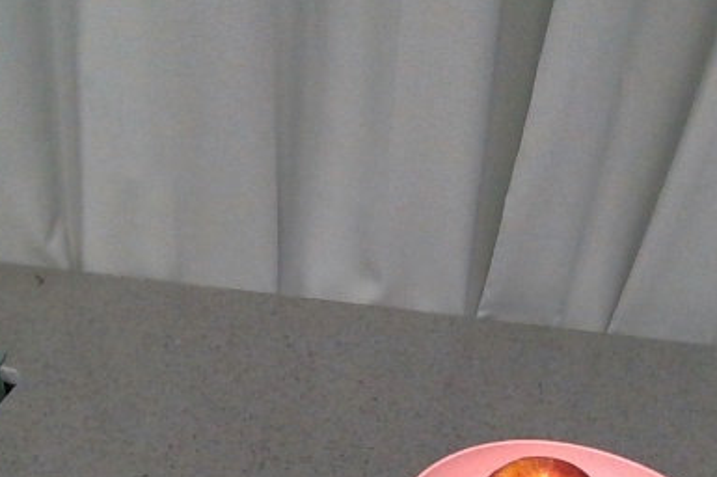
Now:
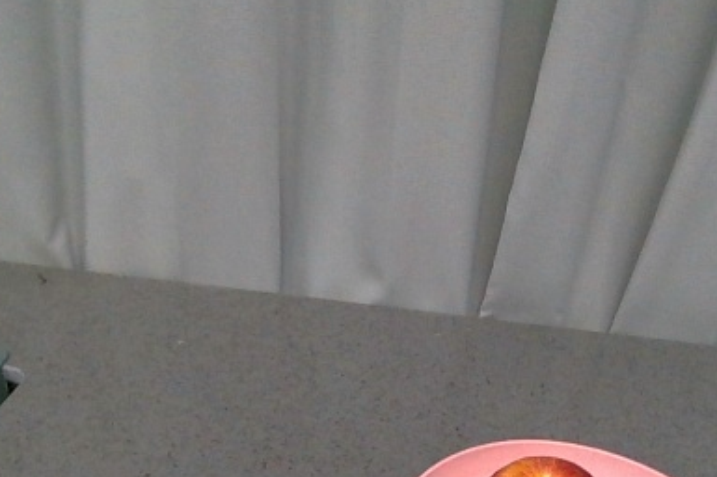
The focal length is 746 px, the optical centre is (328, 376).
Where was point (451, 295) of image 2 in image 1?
[449, 295]
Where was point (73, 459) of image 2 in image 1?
[70, 460]
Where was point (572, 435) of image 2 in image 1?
[570, 435]
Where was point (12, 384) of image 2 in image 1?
[8, 385]
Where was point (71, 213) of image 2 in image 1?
[68, 213]
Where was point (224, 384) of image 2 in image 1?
[221, 385]
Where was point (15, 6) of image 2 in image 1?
[12, 6]
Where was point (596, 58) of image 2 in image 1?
[593, 58]
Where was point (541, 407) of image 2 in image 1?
[538, 407]
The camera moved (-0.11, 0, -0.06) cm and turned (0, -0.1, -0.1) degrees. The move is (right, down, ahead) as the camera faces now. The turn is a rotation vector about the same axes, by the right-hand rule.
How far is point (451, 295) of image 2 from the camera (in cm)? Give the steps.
Match in image 1: (449, 295)
Lens distortion: small
With the camera's turn undone = (449, 295) rotated by (0, 0.1, 0.1) degrees = (450, 295)
Shift in x = 450 − 451 = -1 px, too small to triangulate
Depth ≈ 72.6 cm
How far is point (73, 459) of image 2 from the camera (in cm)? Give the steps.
Match in image 1: (70, 460)
Lens distortion: small
With the camera's turn undone = (70, 460) rotated by (0, 0.1, 0.1) degrees = (71, 460)
Shift in x = 71 − 73 = -2 px, too small to triangulate
Depth ≈ 53.7 cm
